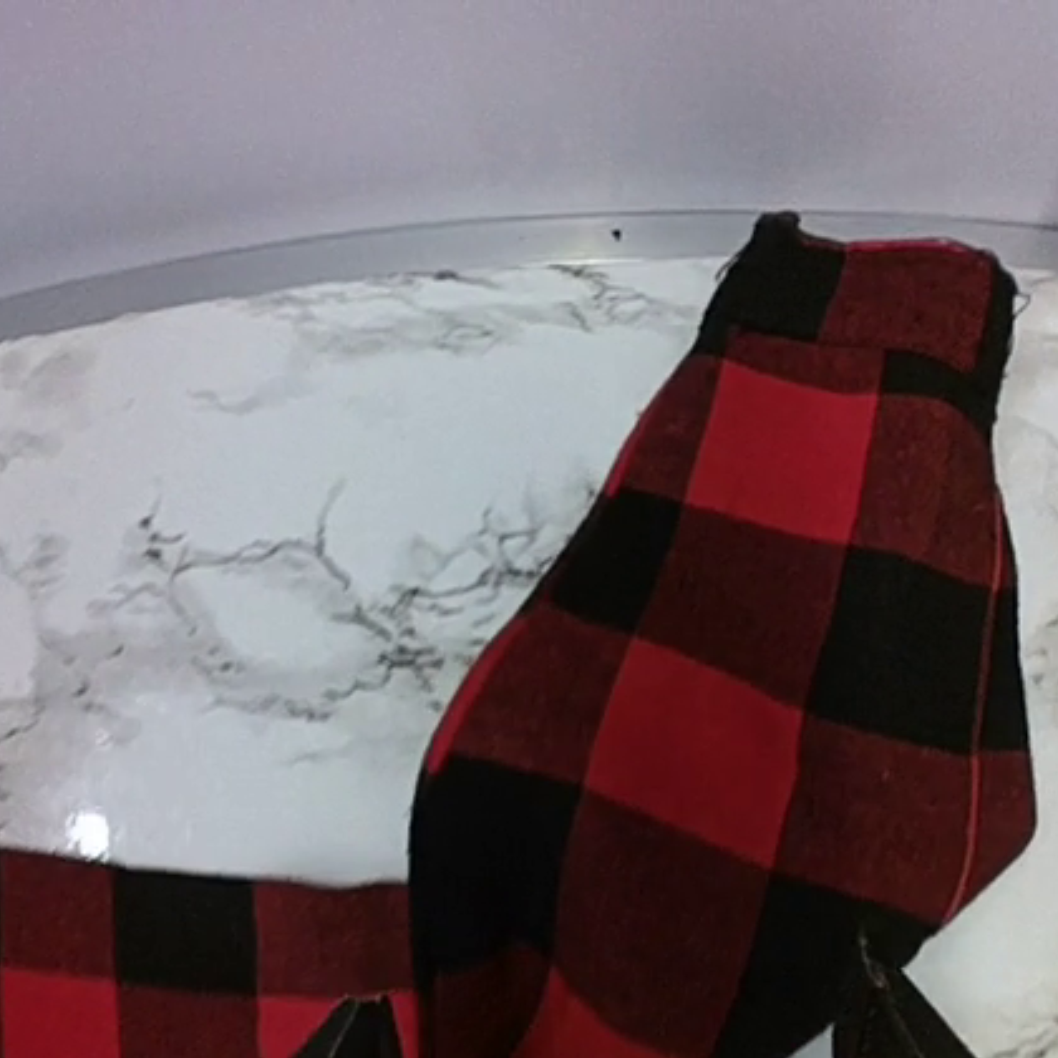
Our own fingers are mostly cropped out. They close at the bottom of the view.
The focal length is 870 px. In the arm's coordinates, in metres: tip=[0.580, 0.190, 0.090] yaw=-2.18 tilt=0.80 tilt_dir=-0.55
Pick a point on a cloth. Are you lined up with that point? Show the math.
Cloth: pixel (736, 749)
Going straight down, the gripper lands at: (617, 986)
Gap right in the picture ~ 0.025 m
Gap up in the picture ~ 0.045 m
Picture right, in the arm's axes = (cos(yaw), sin(yaw)) = (cos(-2.18), sin(-2.18)) = (-0.572, -0.820)
Picture up, in the arm's axes = (-sin(yaw), cos(yaw)) = (0.820, -0.572)
Move = gap right * picture right + gap up * picture up = 0.025 * (-0.572, -0.820) + 0.045 * (0.820, -0.572) = (0.023, -0.046) m
Goal = tip + move = (0.580, 0.190) + (0.023, -0.046) = (0.603, 0.144) m
Distance to move = sqrt(0.023**2 + (-0.046)**2) = 0.051 m
Lined up (within 0.02 m)? 0.051 >= 0.02, so no
